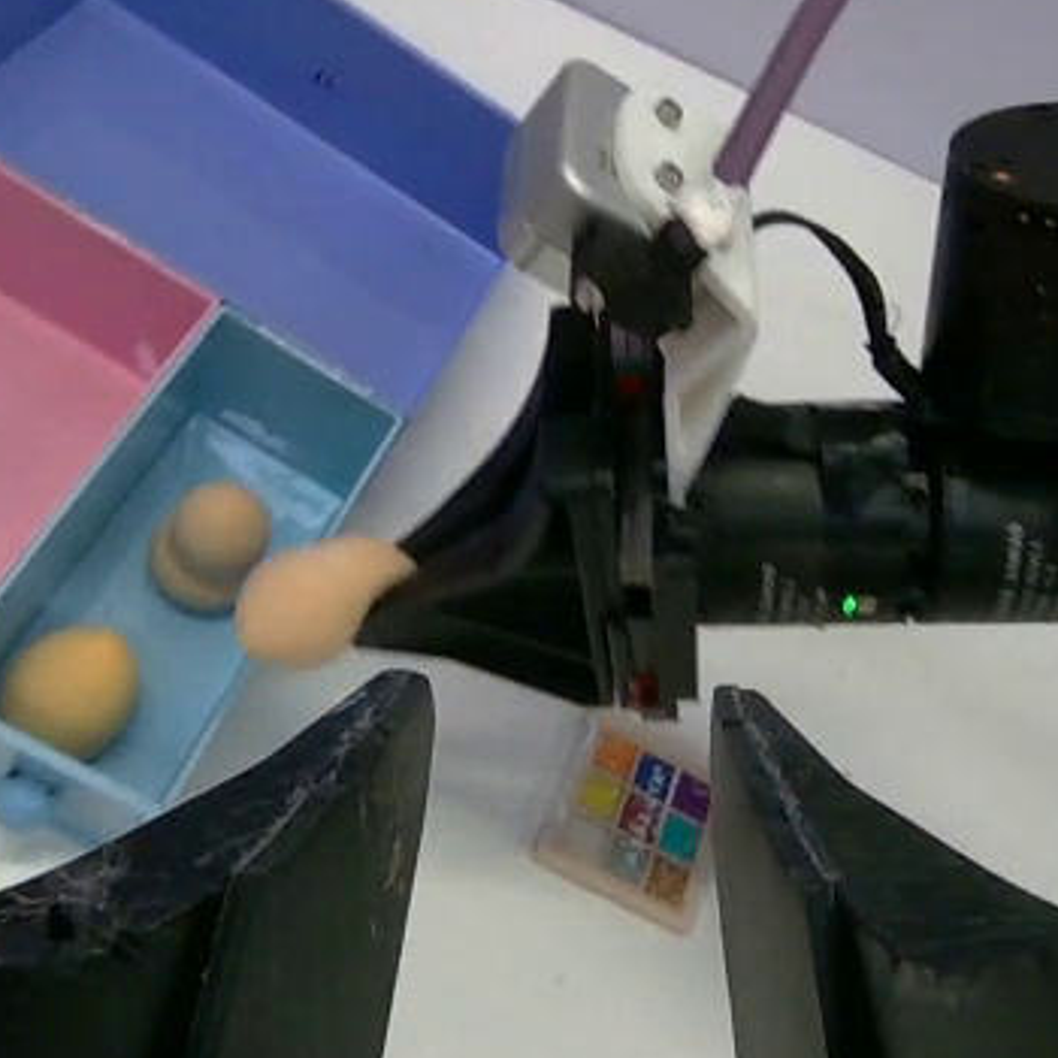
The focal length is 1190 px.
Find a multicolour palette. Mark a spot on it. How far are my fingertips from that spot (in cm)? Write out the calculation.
Where the fingertips would meet: at (561, 706), depth ≈ 14.9 cm
Multicolour palette: at (627, 826), depth ≈ 47.9 cm
Ahead = object depth - fingertip depth = 47.9 - 14.9 = 33.0 cm
Right of the fingertips ≈ 1.3 cm
Down from the fingertips ≈ 8.5 cm
Distance = √(ahead² + right² + down²) = √(33.0² + 1.3² + 8.5²) = 34.1 cm
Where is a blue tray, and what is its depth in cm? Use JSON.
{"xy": [122, 46], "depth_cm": 51.9}
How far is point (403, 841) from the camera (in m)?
0.14
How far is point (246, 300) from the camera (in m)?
0.50
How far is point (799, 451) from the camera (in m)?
0.28
